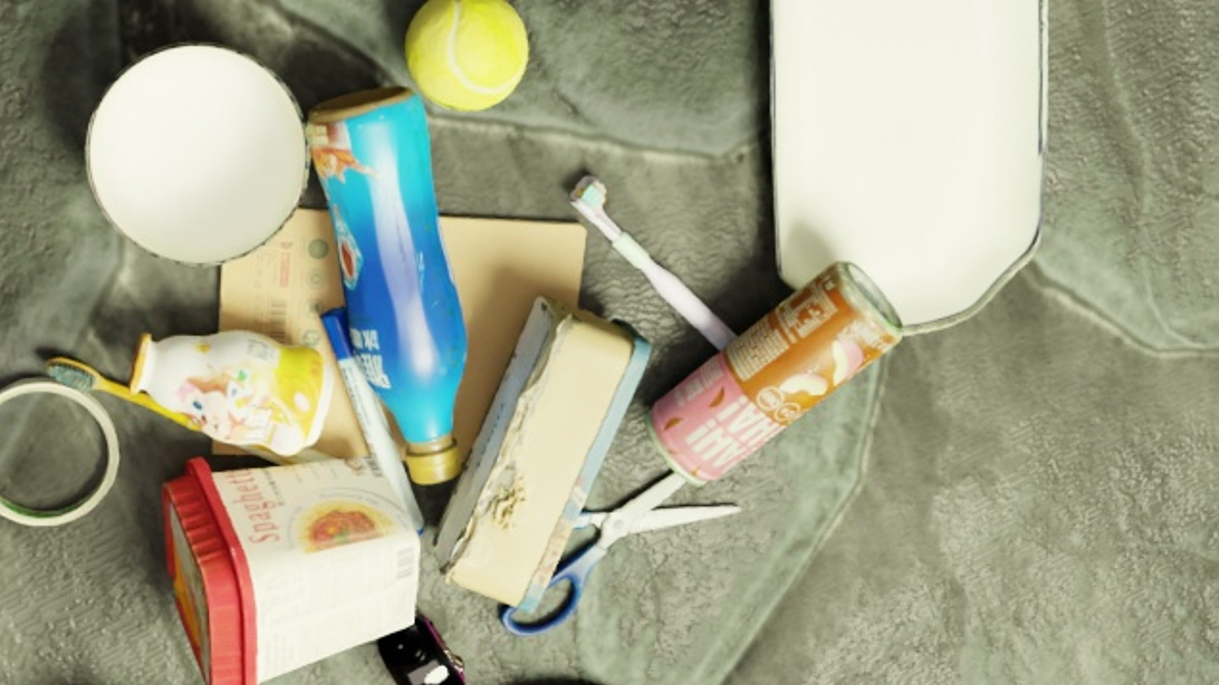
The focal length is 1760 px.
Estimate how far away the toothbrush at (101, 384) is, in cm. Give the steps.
Edges: (47, 360), (313, 459)
True span across the line of sight ≈ 16.2 cm
Span in pixels = √((313 − 47)² + (459 − 360)²) = 284 px
Depth = focal length × true span / span in pixels = 1760 × 16.2 / 284 = 100.4 cm
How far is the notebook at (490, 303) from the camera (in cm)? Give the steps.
Edges: (217, 299), (580, 299)
True span across the line of sight ≈ 21.0 cm
Span in pixels = 580 − 217 = 363 px
Depth = focal length × true span / span in pixels = 1760 × 21.0 / 363 = 101.8 cm
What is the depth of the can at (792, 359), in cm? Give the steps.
Edges: (664, 452), (879, 289)
True span across the line of sight ≈ 15.4 cm
Span in pixels = √((879 − 664)² + (452 − 289)²) = 270 px
Depth = focal length × true span / span in pixels = 1760 × 15.4 / 270 = 100.4 cm
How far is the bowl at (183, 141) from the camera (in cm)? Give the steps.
Edges: (85, 154), (308, 155)
True span across the line of sight ≈ 12.0 cm
Span in pixels = √((308 − 85)² + (155 − 154)²) = 223 px
Depth = focal length × true span / span in pixels = 1760 × 12.0 / 223 = 94.7 cm
